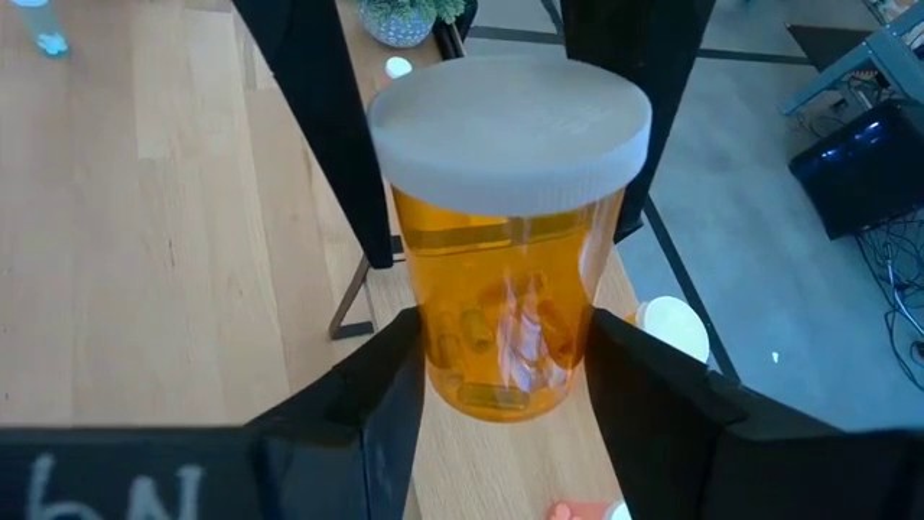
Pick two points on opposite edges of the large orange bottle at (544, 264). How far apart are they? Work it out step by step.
True span ≈ 6.7 cm
Edges: (497, 59), (571, 378)
Apparent span = √((571 − 497)² + (378 − 59)²) = 327 px
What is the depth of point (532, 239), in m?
0.073
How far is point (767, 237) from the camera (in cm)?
205.8
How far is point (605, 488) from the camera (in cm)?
27.5
